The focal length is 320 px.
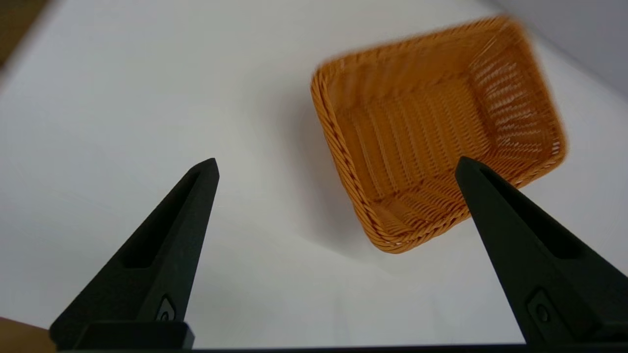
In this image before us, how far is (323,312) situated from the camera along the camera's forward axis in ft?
1.19

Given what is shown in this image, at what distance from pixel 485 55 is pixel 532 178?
173 millimetres

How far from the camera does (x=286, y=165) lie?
369 mm

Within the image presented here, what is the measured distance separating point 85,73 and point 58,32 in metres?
0.05

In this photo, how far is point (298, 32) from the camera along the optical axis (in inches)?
15.51

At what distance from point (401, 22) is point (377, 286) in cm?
36.1

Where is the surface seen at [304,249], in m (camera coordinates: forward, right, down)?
(0.364, -0.017, 0.079)

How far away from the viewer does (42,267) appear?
28.7 cm

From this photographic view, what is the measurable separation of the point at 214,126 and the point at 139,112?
3.00 inches

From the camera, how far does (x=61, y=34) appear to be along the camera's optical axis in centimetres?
31.4

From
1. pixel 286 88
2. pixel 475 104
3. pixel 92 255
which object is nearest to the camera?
pixel 92 255

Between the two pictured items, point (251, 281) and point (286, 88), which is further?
point (286, 88)

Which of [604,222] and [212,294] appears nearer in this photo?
[212,294]

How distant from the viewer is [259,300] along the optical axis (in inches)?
13.44

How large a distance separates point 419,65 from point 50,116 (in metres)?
0.39

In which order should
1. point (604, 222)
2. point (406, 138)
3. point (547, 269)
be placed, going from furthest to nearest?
point (604, 222) > point (406, 138) > point (547, 269)

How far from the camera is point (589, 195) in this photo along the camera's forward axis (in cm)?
52.0

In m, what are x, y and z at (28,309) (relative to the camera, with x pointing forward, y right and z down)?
(0.281, -0.259, 0.115)

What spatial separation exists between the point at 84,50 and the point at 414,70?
357 mm

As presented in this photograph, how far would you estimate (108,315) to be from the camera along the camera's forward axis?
62 mm

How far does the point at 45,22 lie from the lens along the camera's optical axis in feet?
1.02

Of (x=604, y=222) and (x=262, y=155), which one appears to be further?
(x=604, y=222)

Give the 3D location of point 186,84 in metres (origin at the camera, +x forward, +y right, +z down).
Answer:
(0.345, -0.145, -0.106)
